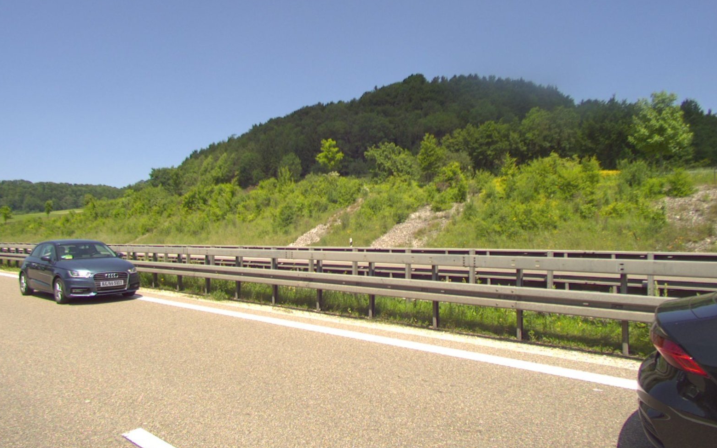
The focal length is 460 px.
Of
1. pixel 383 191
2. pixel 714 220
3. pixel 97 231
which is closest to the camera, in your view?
pixel 714 220

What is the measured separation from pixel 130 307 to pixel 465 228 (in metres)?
27.4

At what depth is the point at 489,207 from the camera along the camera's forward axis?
33.7 meters

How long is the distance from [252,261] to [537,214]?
74.6 feet

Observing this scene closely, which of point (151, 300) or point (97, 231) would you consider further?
point (97, 231)

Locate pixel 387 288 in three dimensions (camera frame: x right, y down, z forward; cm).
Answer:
(48, 106, 783)

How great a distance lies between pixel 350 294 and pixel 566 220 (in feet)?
83.7

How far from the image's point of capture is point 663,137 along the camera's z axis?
3230 centimetres

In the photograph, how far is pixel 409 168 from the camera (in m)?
67.2

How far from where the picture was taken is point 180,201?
226 feet

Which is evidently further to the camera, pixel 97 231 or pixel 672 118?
pixel 97 231

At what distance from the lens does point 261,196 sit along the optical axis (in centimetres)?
5480

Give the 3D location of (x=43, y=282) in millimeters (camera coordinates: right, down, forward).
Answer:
(-7276, 1312, 10125)

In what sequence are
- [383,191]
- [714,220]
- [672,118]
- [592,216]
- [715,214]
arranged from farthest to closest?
1. [383,191]
2. [672,118]
3. [592,216]
4. [715,214]
5. [714,220]

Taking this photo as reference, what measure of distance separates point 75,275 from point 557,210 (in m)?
30.1

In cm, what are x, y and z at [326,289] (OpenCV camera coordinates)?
(-60, 119, 856)

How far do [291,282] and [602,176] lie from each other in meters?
32.9

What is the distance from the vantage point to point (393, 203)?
4200 centimetres

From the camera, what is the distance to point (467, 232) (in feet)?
108

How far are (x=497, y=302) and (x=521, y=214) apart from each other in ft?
85.3

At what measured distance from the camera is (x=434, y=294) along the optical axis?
7169 mm

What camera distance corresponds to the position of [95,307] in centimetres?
923

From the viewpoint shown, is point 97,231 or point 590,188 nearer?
point 590,188
